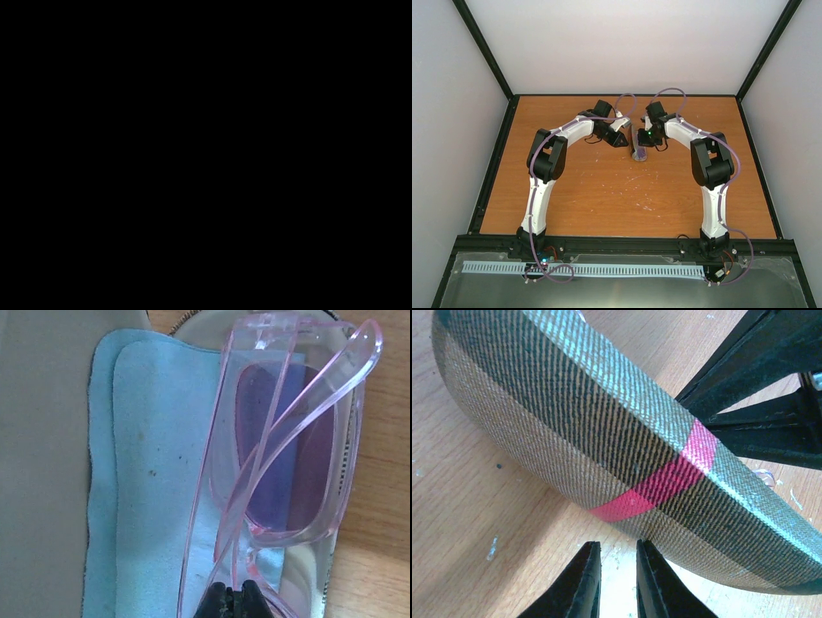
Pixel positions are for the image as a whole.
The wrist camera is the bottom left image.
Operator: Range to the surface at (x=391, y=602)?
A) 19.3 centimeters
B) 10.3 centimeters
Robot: B) 10.3 centimeters
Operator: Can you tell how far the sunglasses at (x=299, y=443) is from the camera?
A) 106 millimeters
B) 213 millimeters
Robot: A) 106 millimeters
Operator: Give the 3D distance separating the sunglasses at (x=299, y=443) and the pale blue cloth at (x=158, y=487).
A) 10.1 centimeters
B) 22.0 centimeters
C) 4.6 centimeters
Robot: C) 4.6 centimeters
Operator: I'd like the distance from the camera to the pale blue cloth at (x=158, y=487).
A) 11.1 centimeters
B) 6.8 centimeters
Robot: A) 11.1 centimeters
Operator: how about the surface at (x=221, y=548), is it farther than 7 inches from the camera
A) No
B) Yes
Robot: A) No
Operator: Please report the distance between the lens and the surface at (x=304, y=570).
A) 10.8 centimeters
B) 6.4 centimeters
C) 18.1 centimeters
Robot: A) 10.8 centimeters
